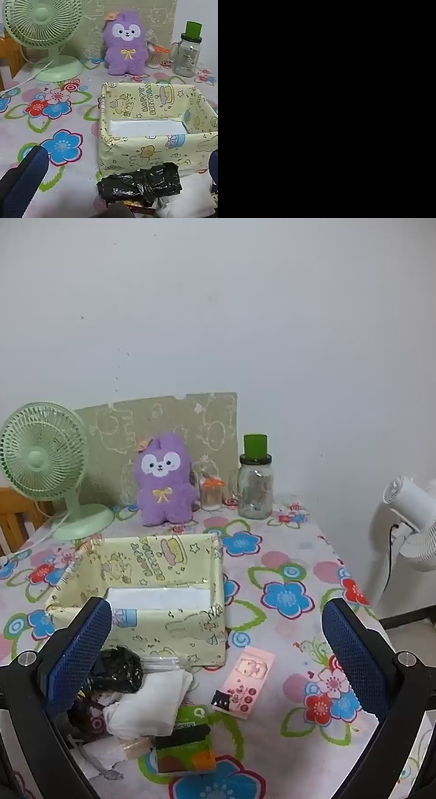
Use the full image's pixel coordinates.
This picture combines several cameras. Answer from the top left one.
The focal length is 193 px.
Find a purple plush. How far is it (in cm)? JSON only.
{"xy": [124, 44], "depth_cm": 58.8}
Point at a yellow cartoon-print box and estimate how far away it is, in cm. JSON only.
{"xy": [158, 149], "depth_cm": 25.7}
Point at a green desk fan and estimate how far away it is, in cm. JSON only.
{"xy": [43, 24], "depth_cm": 41.5}
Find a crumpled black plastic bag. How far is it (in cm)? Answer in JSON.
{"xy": [141, 182], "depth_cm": 23.6}
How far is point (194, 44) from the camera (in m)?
0.590
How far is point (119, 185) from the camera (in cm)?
23.5
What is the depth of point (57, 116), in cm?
41.9
